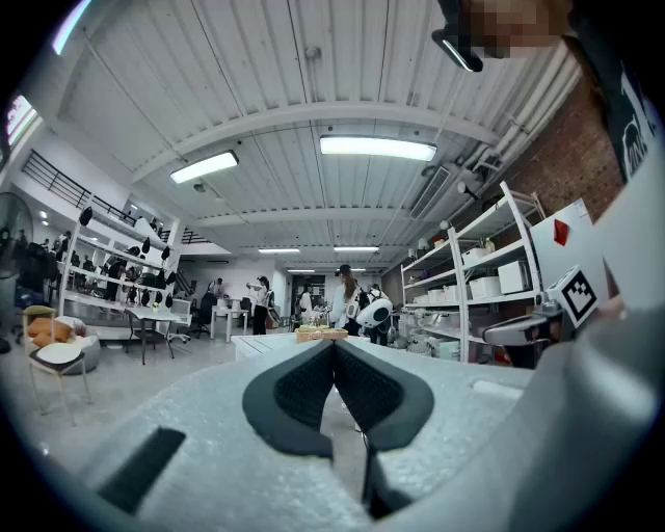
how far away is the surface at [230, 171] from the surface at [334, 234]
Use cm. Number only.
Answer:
296.3
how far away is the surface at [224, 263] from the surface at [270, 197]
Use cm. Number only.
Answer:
384.5
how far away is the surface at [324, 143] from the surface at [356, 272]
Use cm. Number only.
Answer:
513.1
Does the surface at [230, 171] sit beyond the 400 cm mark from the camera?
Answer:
No.
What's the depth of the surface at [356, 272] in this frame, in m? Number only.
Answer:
6.141
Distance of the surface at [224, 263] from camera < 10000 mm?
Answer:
Yes.
